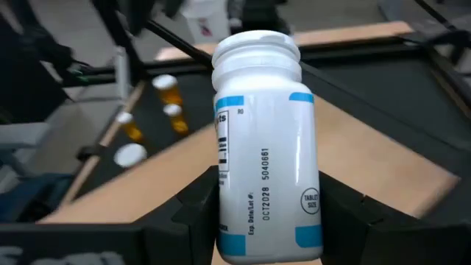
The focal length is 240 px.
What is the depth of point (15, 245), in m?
0.036
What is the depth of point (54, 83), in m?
2.236
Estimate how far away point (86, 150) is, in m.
0.510
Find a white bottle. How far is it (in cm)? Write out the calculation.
Pixel: (266, 143)
Edges: (217, 148), (316, 144)
Apparent size = √((316 - 217)² + (148 - 144)²) = 99 px
True size ≈ 3.5 cm
Distance = focal length · true size / apparent size = 240 · 3.5 / 99 = 8.5 cm
